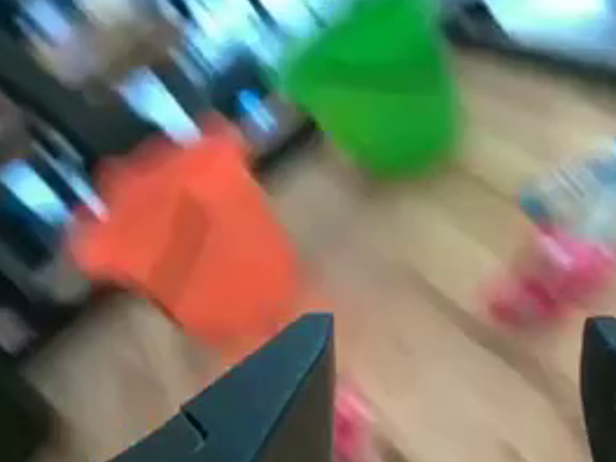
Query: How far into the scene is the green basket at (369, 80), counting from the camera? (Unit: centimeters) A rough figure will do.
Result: approximately 61 cm
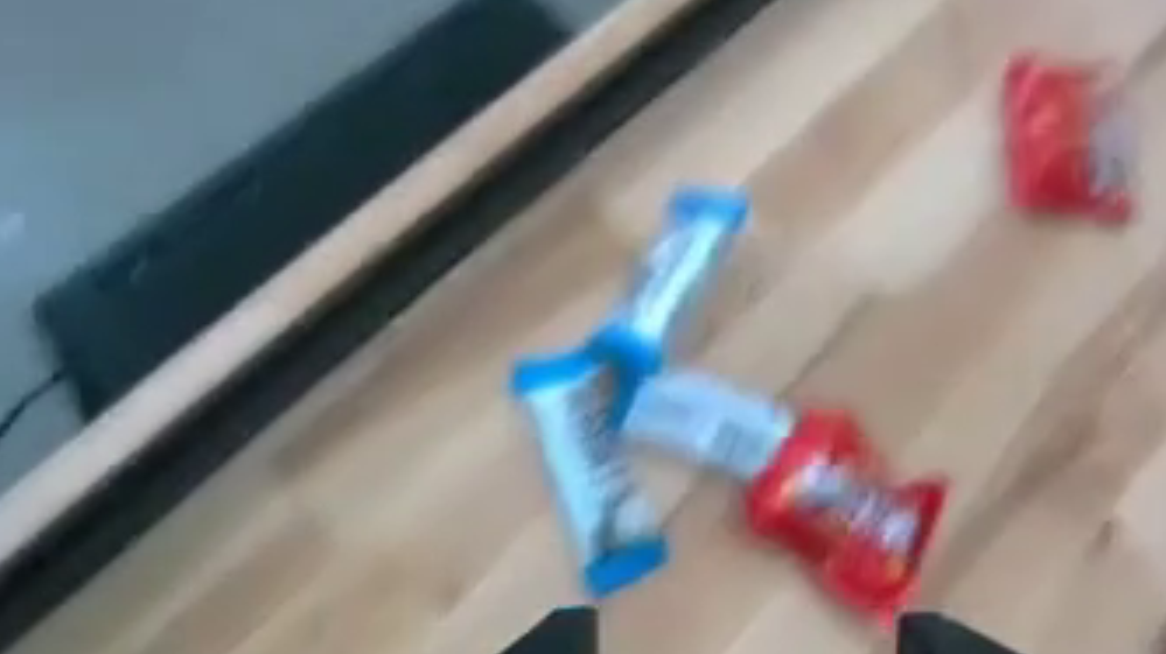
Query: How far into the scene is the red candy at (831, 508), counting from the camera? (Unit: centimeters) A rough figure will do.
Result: approximately 45 cm
